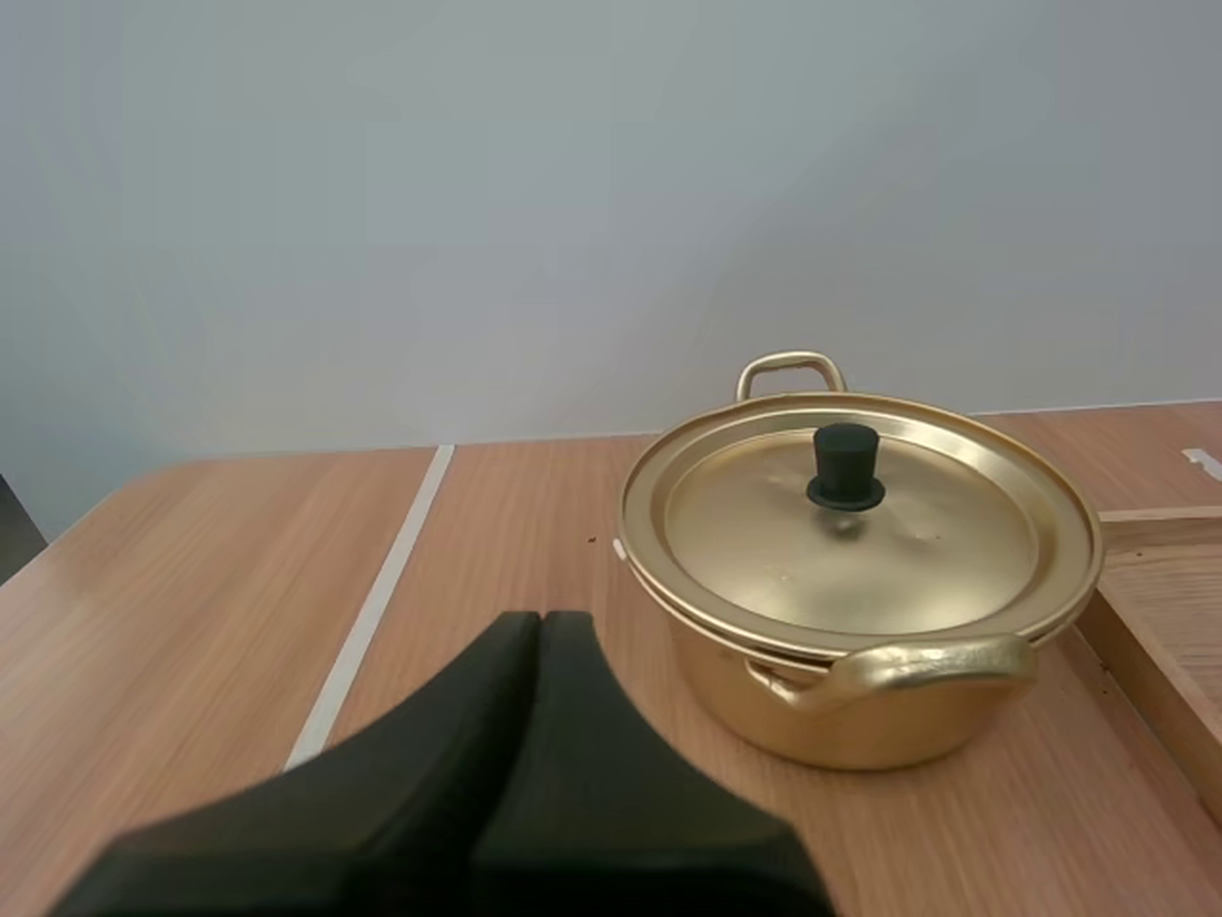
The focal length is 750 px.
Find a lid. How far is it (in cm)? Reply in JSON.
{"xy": [927, 526], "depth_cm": 25.7}
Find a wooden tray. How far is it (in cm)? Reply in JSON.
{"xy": [1152, 621], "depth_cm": 29.8}
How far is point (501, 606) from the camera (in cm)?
35.5
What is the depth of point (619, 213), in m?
0.420
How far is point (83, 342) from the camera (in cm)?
47.3
